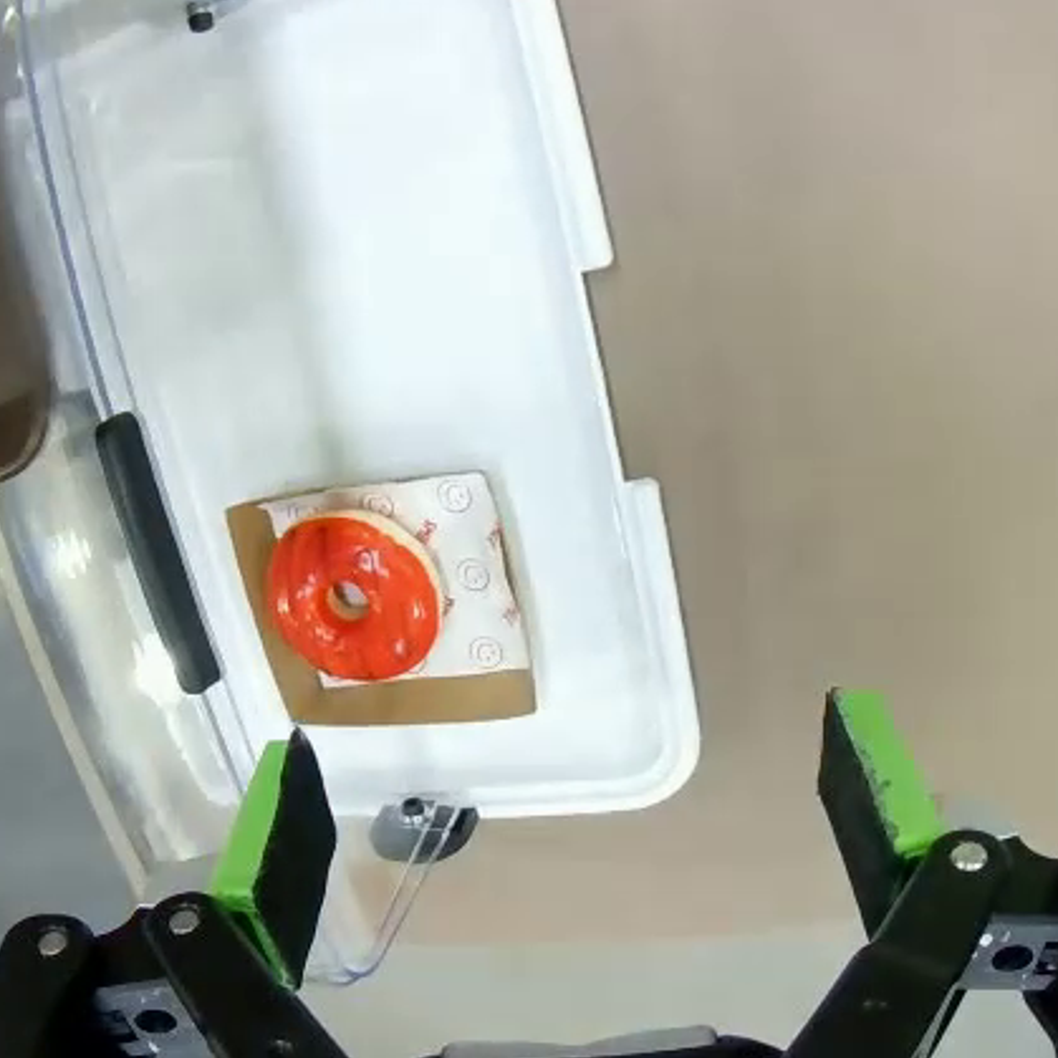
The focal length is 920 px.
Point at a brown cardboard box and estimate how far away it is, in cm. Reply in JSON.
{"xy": [498, 695], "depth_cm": 45.1}
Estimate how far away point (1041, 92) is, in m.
0.340
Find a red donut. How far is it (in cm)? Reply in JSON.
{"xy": [352, 584], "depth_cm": 42.6}
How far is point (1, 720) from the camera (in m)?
1.505
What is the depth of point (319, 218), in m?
0.411
